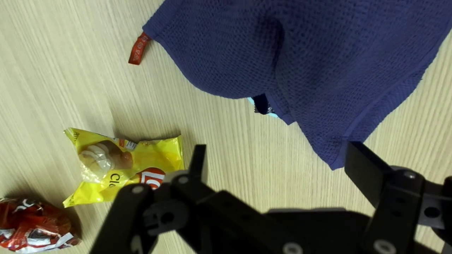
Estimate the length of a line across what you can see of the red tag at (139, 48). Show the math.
Real span ≈ 3.8 cm
Endpoints: (132, 64), (146, 34)
Apparent span = sqrt((146 - 132)^2 + (64 - 34)^2) = 33 px
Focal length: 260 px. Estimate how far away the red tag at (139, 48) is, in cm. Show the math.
Distance from the camera = focal length * real span / apparent span = 260 * 3.8 / 33 = 29.9 cm
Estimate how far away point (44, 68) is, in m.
0.32
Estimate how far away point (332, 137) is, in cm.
26.5
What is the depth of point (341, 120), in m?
0.25
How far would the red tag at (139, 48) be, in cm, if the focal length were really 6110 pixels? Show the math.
Distance from the camera = focal length * real span / apparent span = 6110 * 3.8 / 33 = 703.6 cm
